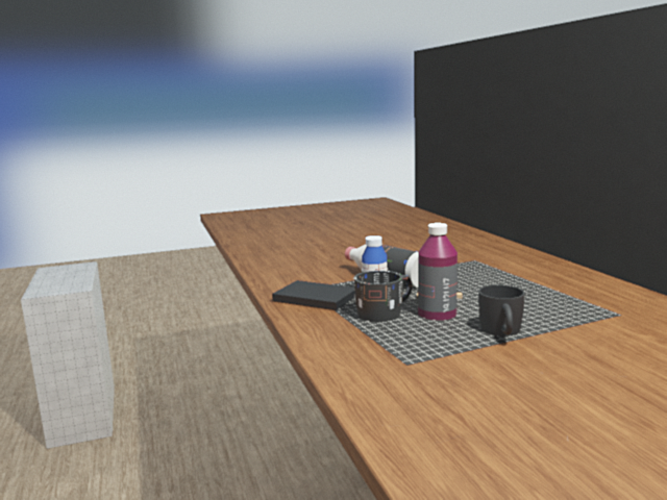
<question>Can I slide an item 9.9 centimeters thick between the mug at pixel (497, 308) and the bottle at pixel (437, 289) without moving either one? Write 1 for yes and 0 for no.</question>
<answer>0</answer>
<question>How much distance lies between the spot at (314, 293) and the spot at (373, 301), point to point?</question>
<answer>16.3 centimeters</answer>
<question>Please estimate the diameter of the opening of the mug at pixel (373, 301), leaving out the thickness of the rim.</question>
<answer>7.6 centimeters</answer>
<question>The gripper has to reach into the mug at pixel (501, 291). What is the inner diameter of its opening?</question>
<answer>6.7 centimeters</answer>
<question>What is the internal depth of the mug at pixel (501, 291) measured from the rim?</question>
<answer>5.8 centimeters</answer>
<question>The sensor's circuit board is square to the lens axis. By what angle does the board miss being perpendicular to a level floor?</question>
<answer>14°</answer>
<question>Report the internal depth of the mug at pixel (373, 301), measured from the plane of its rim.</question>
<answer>6.1 centimeters</answer>
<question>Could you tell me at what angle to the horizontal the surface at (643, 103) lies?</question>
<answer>90°</answer>
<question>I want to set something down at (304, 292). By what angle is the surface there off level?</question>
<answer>1°</answer>
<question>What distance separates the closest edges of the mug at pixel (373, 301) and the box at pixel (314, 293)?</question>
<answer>3.8 centimeters</answer>
